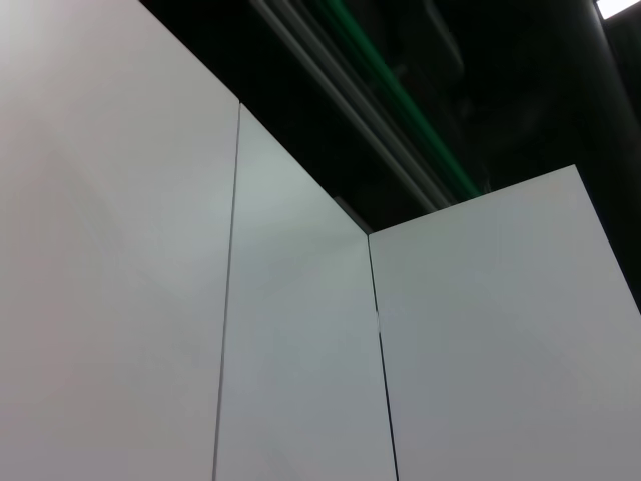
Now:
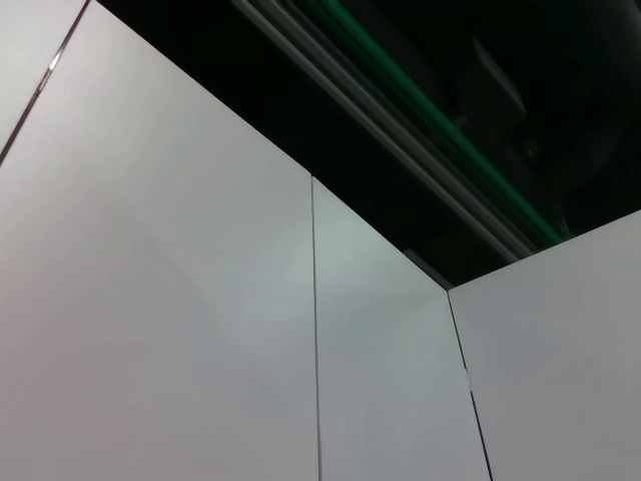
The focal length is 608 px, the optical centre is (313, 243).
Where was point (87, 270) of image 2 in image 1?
out of view
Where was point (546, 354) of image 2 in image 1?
[453, 302]
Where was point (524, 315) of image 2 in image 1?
[437, 264]
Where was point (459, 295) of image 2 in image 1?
[378, 240]
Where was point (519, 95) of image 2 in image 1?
[459, 51]
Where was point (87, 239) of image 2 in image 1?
out of view
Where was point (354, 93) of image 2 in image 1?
[295, 28]
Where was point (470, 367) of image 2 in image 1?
[381, 309]
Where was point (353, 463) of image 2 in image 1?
[255, 393]
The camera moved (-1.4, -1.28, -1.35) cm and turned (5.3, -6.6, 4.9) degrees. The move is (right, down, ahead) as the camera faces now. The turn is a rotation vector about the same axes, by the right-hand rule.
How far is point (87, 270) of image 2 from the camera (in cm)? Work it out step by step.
Same point in image 1: out of view, so can't triangulate
Depth by eye ≈ 56.3 cm
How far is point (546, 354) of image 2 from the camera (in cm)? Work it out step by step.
Same point in image 1: (453, 302)
Lens distortion: small
Without the rotation = (453, 302) rotated by (-5.3, 6.6, -4.9) degrees = (539, 347)
Parallax in x = 539 − 546 = -7 px, too small to triangulate
Depth by eye ≈ 107.6 cm
